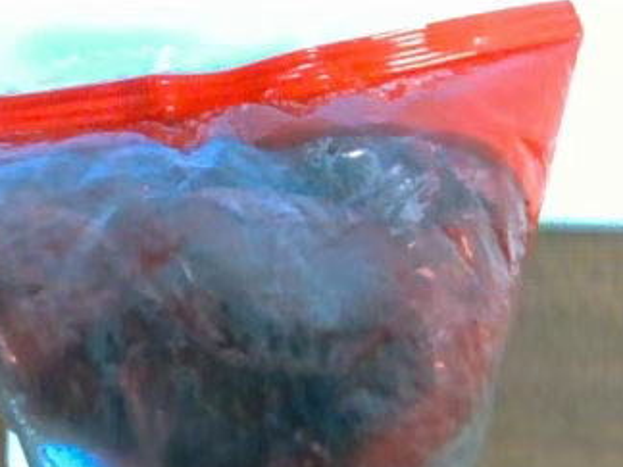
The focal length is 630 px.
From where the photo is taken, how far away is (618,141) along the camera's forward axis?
225 mm

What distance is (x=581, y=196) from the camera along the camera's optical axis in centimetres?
25.5

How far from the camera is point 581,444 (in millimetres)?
222

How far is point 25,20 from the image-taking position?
8.14 inches

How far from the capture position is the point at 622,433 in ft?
0.729

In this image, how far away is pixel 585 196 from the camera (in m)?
0.259

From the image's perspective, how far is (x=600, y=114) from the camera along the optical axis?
0.717ft

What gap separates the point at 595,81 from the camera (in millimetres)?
204

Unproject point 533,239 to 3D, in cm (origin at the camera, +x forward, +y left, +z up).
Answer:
(26.4, -9.0, -0.3)

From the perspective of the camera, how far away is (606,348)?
9.33 inches
